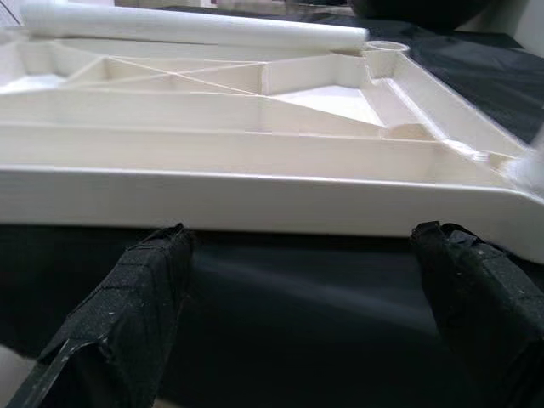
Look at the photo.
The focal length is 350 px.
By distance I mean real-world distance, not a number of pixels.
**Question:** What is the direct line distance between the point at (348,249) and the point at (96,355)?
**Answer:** 10.7 centimetres

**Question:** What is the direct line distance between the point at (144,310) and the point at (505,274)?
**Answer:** 7.4 centimetres

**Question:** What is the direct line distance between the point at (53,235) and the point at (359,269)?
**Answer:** 13.2 centimetres

